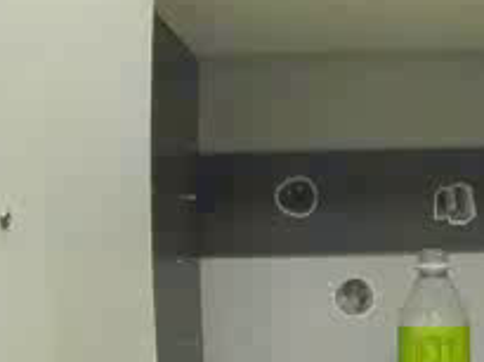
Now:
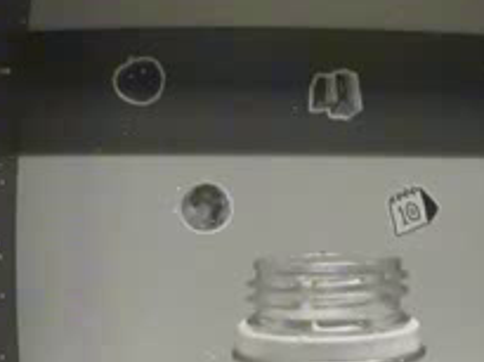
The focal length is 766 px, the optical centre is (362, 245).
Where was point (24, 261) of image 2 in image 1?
[209, 340]
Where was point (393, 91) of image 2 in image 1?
out of view
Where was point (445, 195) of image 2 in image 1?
out of view
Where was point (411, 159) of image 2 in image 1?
out of view
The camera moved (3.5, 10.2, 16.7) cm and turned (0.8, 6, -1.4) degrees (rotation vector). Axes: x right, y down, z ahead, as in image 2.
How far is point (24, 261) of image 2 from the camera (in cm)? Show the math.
Same point in image 1: (209, 340)
Lens distortion: too large to triangulate
Depth ≈ 58.5 cm
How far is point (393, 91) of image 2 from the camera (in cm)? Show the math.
Same point in image 1: out of view, so can't triangulate
Depth ≈ 62.1 cm
